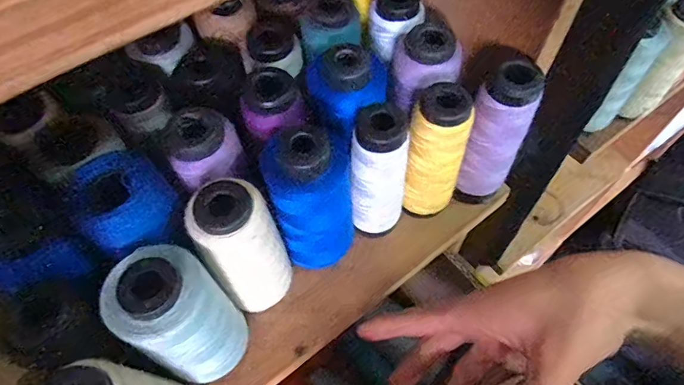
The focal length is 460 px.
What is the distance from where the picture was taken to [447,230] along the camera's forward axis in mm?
365

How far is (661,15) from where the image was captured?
35.9 cm

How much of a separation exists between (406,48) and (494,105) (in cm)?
6.7

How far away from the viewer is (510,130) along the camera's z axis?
28.5cm

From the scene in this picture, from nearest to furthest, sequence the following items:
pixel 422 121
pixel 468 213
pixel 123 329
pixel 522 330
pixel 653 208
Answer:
1. pixel 123 329
2. pixel 522 330
3. pixel 422 121
4. pixel 468 213
5. pixel 653 208

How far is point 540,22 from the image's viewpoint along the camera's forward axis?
0.265 meters

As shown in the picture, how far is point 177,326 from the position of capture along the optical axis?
20.9 cm

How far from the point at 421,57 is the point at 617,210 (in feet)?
3.389

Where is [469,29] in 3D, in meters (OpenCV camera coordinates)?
(0.086, -0.110, 0.307)

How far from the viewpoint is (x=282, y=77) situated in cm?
27.4

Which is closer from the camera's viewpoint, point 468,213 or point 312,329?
point 312,329

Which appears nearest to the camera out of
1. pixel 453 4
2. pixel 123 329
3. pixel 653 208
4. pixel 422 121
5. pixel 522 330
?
pixel 123 329

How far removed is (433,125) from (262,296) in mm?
151

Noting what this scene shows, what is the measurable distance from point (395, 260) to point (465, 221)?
2.58 inches

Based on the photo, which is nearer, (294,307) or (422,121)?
(422,121)

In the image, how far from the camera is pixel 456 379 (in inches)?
11.52

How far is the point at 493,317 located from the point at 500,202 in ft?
0.440

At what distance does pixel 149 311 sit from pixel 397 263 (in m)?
0.198

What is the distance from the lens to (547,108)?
0.426m

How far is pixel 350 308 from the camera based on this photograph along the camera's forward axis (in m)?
0.338

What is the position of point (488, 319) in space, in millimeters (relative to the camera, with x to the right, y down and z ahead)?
(82, 71, 253)

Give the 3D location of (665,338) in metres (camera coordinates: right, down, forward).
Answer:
(0.180, 0.081, 0.253)
